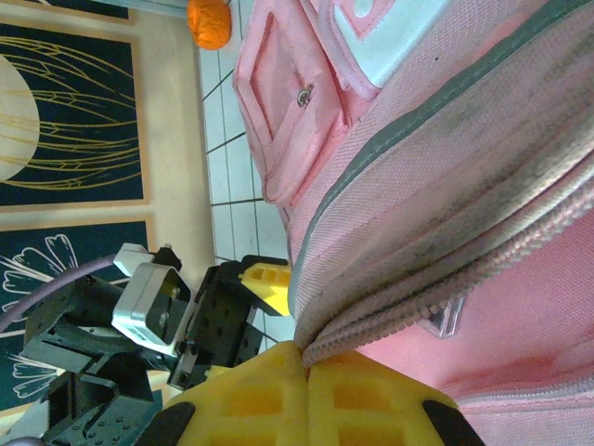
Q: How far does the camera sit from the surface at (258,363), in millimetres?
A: 78 millimetres
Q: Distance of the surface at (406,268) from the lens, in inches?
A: 2.9 inches
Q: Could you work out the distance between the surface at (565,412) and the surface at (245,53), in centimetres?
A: 31.6 centimetres
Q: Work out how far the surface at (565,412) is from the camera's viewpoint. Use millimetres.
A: 137 millimetres
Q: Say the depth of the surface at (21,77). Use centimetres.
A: 63.0 centimetres
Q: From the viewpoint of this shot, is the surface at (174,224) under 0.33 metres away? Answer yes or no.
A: no
